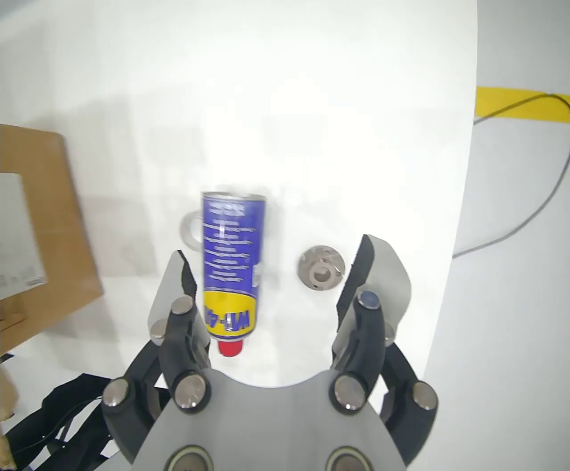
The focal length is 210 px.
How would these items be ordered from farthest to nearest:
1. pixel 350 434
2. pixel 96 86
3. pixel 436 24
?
1. pixel 96 86
2. pixel 436 24
3. pixel 350 434

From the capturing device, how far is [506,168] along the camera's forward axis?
2.349ft

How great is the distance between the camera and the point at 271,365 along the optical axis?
310 millimetres

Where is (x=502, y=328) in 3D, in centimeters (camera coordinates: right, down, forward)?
(92.6, 40.2, 85.3)

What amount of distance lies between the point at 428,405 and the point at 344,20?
301 millimetres

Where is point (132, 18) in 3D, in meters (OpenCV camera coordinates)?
(-0.171, -0.243, 0.221)

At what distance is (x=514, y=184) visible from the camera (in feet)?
2.380

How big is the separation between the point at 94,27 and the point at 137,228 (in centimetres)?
24.8

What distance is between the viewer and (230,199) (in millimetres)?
199

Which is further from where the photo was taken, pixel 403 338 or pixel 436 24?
pixel 403 338

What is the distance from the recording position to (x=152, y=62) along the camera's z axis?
0.761ft

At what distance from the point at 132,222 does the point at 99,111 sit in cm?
14.2

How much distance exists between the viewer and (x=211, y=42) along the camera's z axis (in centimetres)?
22.2

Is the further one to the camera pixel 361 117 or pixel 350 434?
pixel 361 117

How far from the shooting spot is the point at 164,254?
0.290 metres

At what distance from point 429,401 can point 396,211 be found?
20.5 cm

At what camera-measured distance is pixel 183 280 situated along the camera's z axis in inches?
3.84

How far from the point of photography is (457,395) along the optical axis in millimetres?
940

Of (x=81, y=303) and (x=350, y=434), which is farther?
(x=81, y=303)

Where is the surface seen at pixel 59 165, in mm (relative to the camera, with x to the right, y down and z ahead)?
(-282, -84, 254)

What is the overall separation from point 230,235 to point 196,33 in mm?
224

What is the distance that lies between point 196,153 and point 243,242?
0.128 meters

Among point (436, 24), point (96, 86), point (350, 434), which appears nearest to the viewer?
point (350, 434)
